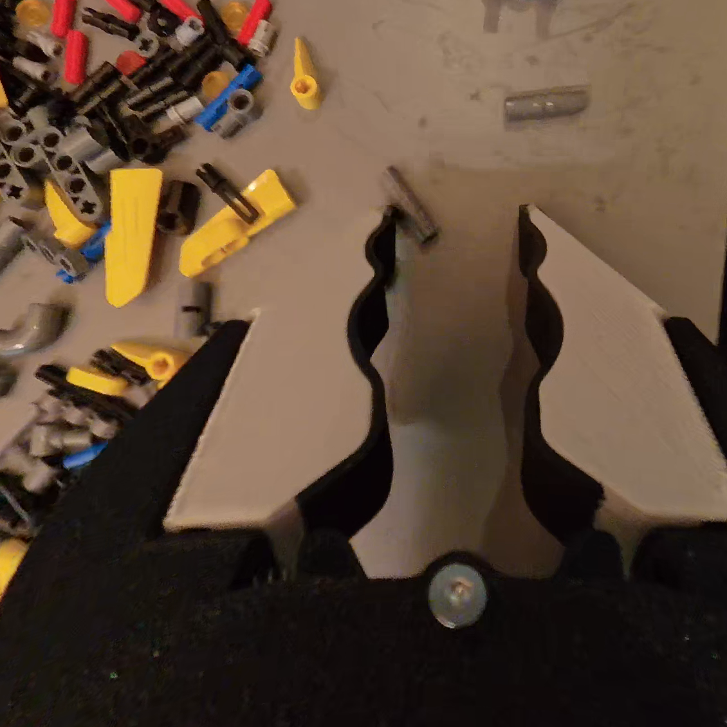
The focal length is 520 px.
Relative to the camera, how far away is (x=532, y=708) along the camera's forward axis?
0.049 m

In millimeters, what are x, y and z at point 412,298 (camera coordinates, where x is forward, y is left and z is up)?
(152, -16, 21)

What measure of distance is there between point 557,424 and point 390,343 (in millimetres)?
85

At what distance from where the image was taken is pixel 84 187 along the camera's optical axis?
0.539 feet

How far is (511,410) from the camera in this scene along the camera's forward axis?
0.149m

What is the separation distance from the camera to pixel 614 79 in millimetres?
135

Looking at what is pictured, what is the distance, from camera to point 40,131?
0.160 meters

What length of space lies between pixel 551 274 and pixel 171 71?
131mm

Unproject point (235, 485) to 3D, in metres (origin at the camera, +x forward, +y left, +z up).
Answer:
(0.075, 0.015, -0.014)

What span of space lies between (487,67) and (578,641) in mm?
150

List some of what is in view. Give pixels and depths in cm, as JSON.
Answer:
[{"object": "short dark axle", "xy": [411, 208], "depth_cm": 14.5}, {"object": "grey table", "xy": [412, 22], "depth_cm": 14.5}, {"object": "grey tube connector", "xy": [546, 105], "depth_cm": 13.4}]

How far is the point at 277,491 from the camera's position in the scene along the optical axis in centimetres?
7.3

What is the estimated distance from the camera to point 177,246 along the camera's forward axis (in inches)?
6.45

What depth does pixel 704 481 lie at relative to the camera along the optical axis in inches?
2.50
